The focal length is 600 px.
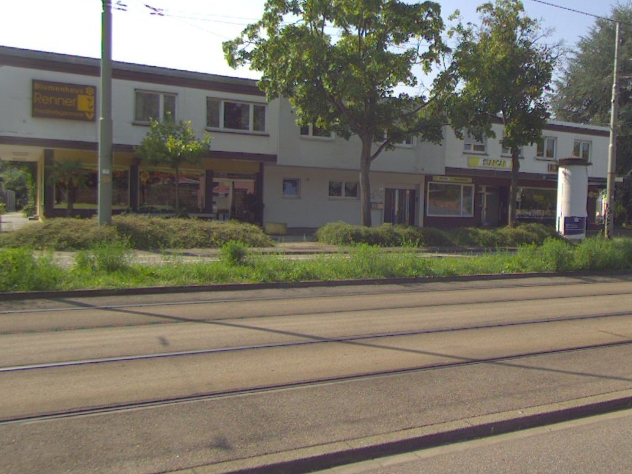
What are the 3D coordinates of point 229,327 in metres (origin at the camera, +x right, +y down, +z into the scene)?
(-1.09, 1.10, 7.72)

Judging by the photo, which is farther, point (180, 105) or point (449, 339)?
point (180, 105)

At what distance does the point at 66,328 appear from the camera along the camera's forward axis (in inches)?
296

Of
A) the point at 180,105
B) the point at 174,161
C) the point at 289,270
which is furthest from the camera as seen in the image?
the point at 174,161

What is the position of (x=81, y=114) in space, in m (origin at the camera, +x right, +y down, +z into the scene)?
(-9.60, -4.85, 25.50)

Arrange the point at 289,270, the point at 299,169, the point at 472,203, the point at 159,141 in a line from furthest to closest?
the point at 472,203, the point at 299,169, the point at 159,141, the point at 289,270

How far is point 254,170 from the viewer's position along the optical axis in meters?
31.5

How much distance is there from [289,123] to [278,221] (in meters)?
5.38

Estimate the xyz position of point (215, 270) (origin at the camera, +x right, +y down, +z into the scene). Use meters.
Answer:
(-1.79, 0.57, 10.96)

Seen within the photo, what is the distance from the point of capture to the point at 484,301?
9.83 meters

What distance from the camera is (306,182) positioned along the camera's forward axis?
106 ft

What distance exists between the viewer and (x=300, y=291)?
10.6 m

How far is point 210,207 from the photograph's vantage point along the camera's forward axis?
30686 mm

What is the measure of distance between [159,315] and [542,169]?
33.6 metres

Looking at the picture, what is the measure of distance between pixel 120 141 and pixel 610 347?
2339 centimetres

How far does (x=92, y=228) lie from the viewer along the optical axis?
1930 cm

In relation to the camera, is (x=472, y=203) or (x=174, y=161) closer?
(x=174, y=161)

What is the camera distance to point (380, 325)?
794 cm

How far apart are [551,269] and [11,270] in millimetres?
11192

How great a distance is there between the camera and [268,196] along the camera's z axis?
31.4m

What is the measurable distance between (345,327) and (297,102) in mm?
19151

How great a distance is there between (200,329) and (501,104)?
21.1m

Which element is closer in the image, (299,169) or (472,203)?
(299,169)
